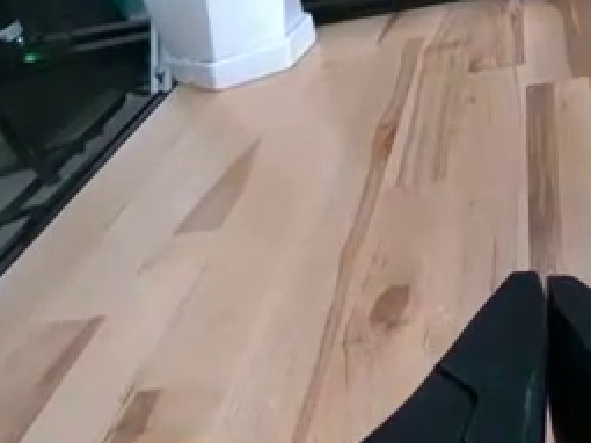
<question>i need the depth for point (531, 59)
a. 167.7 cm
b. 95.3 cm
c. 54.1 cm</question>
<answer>c</answer>
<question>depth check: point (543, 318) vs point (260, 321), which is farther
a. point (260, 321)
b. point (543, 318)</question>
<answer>a</answer>
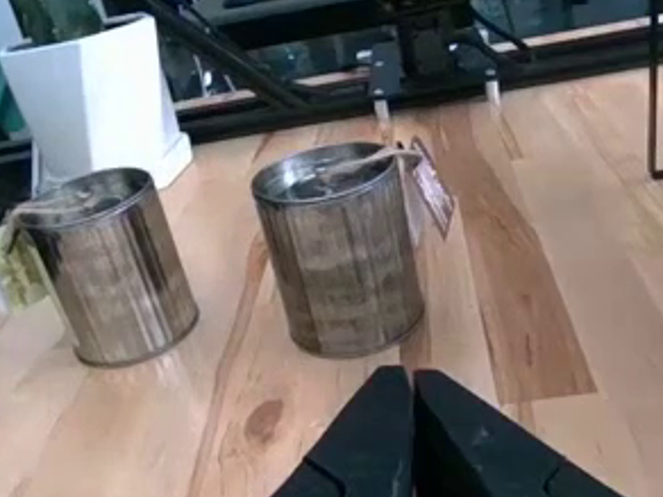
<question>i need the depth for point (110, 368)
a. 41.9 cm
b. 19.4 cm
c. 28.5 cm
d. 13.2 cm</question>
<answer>a</answer>
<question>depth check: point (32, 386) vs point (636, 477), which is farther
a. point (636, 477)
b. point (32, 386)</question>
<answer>b</answer>
